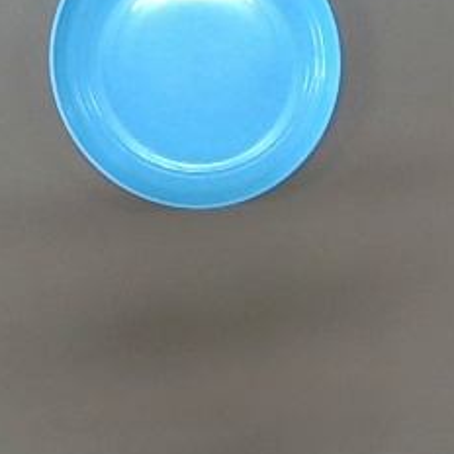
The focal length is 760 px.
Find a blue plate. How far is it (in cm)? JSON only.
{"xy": [194, 47], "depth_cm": 52.8}
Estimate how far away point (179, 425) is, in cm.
61.6
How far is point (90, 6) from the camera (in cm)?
51.0
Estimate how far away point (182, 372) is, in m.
0.603
